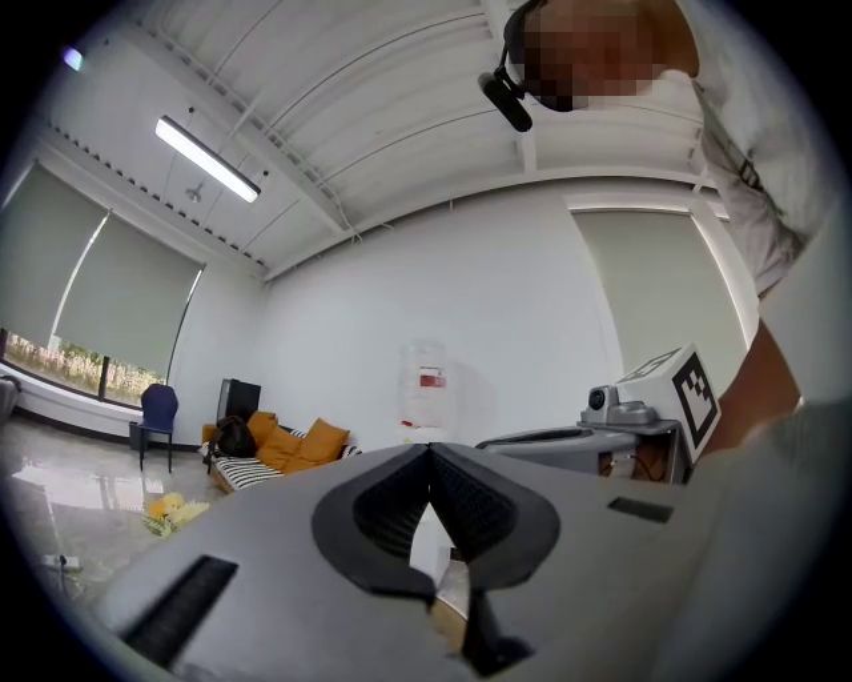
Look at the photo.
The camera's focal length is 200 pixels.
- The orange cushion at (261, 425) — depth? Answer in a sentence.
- Relative to the camera, the orange cushion at (261, 425) sits at a depth of 165.9 cm.
